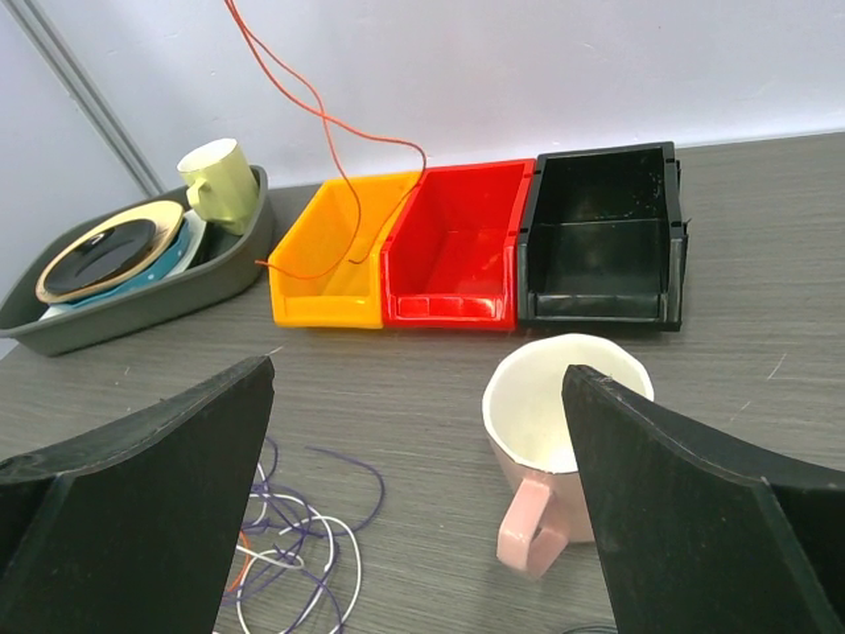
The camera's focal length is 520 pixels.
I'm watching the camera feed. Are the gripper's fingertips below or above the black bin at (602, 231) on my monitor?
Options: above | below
below
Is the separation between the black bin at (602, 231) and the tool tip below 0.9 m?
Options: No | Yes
Yes
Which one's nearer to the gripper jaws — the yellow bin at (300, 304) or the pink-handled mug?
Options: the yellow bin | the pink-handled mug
the pink-handled mug
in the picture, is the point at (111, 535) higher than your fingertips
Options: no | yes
no
